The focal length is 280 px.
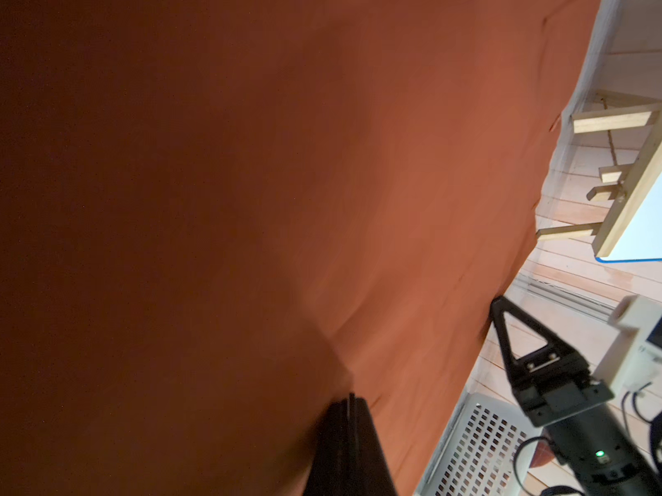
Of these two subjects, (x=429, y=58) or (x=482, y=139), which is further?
(x=482, y=139)

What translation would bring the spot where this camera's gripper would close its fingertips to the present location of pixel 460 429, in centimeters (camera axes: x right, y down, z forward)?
(22.7, 25.3, 38.5)

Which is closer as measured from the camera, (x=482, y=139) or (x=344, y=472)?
(x=344, y=472)

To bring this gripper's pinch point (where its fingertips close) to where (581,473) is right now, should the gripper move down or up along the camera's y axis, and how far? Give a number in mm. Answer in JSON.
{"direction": "down", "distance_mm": 121}

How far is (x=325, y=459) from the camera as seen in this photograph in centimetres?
6.7

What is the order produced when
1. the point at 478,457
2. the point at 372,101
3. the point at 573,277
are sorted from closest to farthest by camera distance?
the point at 372,101, the point at 478,457, the point at 573,277

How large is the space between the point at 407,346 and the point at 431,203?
7.2cm

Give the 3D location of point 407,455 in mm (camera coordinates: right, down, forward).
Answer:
(59, 148, 205)

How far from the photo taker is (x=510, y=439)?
1.409 ft

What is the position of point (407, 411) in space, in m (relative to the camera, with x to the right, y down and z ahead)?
(0.050, 0.098, 0.173)

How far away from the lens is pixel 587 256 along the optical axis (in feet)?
2.081

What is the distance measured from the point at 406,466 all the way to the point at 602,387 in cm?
16.6

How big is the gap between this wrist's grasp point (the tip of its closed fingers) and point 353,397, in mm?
7

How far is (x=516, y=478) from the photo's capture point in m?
0.396

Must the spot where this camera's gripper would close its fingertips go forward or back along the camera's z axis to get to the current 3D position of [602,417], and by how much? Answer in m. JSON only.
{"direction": "forward", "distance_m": 0.111}

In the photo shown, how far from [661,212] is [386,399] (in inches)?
17.06

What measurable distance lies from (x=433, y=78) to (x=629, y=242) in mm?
484

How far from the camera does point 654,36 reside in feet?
1.079

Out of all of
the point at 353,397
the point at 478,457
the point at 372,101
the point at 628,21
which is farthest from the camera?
the point at 478,457

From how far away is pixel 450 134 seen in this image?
85 millimetres

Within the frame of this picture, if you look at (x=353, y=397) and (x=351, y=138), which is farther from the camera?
(x=353, y=397)

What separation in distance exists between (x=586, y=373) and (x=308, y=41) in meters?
0.304

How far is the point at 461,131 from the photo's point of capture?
9.0 centimetres

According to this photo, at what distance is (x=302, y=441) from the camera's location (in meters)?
0.089

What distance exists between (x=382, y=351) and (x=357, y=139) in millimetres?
84

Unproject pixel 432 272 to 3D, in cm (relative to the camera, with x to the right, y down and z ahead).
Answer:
(4.8, 1.1, 12.6)

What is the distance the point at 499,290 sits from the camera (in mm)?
305
